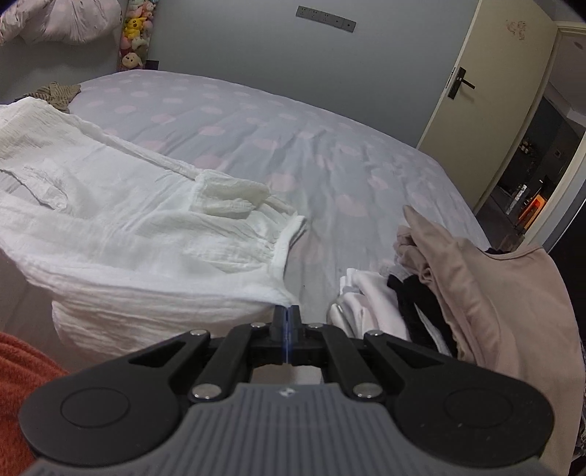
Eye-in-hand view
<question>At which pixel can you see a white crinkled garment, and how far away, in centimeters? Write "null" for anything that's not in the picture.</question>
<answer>x=121, y=220, 33.8 centimeters</answer>
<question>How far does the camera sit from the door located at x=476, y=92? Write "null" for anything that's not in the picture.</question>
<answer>133.3 centimeters</answer>
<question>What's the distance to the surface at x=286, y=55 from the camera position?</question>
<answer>156.7 centimeters</answer>
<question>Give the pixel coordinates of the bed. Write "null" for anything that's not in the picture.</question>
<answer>x=293, y=139</answer>
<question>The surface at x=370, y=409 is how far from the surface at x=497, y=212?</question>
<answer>374.7 centimeters</answer>
